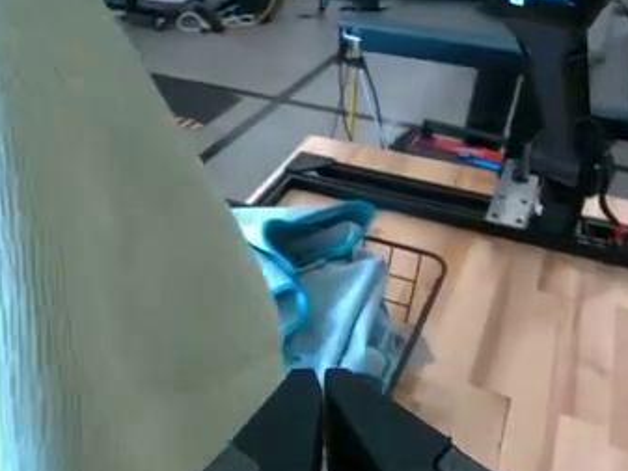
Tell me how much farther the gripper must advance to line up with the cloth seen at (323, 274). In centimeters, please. 40.7
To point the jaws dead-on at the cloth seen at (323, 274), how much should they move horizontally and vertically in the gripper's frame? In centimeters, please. right: 3.7, down: 11.4
